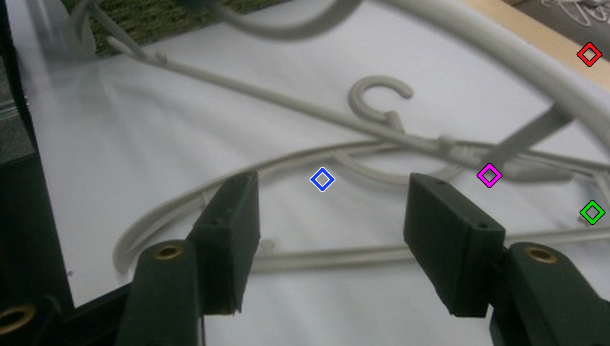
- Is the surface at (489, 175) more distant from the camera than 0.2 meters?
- yes
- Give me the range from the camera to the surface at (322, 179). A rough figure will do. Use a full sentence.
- The image puts the surface at (322, 179) at a depth of 0.25 meters.
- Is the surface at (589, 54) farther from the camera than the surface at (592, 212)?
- yes
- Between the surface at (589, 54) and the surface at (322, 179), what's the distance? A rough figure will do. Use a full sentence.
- The straight-line distance between the surface at (589, 54) and the surface at (322, 179) is 0.40 meters.
